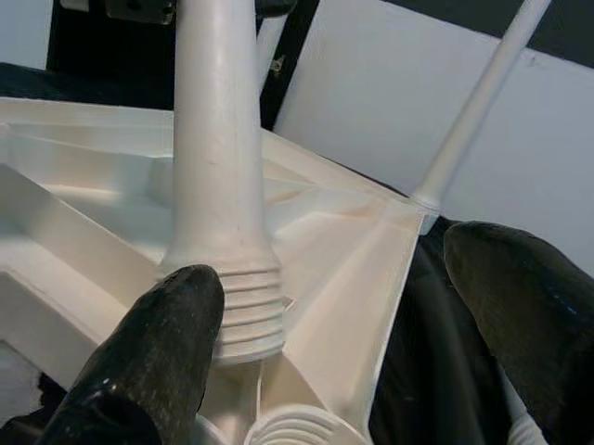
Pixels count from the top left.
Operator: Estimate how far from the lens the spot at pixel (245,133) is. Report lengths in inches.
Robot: 4.9 inches.
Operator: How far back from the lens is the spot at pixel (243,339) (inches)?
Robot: 4.0 inches.
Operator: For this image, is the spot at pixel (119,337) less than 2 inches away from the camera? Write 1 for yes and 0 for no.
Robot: 0
